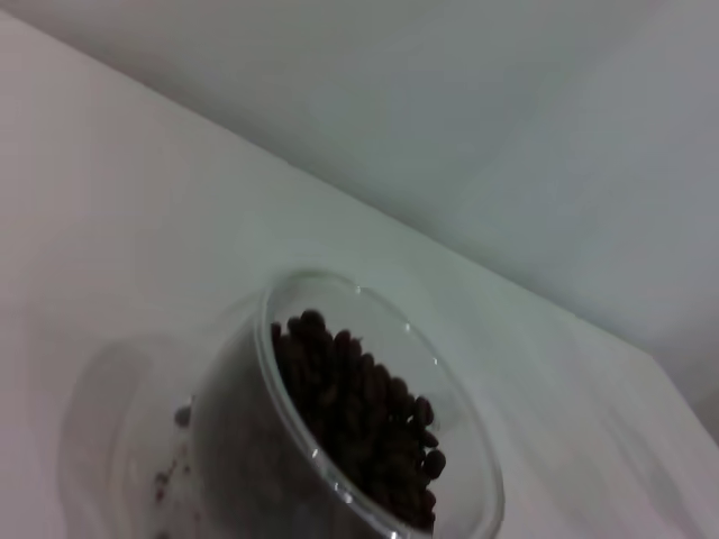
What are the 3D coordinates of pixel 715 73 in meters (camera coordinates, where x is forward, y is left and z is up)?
(0.506, -0.266, 0.146)

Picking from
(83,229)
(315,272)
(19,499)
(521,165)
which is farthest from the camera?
(521,165)

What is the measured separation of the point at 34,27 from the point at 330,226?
7.39 inches

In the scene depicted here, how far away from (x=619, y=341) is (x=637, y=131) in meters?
0.33

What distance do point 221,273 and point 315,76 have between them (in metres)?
0.15

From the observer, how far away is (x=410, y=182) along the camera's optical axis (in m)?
0.50

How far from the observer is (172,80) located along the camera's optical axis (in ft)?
1.23

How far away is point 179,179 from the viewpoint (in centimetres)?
33.2

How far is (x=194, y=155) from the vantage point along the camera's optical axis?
0.36 metres

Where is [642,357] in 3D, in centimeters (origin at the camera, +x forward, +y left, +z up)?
(82.5, -34.7, -10.2)

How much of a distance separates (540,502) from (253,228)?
221 mm

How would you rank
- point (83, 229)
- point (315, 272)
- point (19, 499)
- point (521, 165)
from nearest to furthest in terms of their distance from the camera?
point (19, 499) < point (83, 229) < point (315, 272) < point (521, 165)

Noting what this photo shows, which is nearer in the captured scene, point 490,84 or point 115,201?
point 115,201

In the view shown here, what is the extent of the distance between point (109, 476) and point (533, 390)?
1.166ft

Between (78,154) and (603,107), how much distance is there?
1.214 feet

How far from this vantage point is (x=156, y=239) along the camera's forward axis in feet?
0.94

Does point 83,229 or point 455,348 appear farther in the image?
point 455,348

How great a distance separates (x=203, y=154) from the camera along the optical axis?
1.196 ft

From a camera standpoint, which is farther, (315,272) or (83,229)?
(315,272)

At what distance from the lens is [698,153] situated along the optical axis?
57.6cm

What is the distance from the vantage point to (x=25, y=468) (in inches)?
7.19

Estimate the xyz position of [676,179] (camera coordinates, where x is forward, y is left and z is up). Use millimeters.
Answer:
(597, -280, 81)

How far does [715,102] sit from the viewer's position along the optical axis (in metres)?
0.53
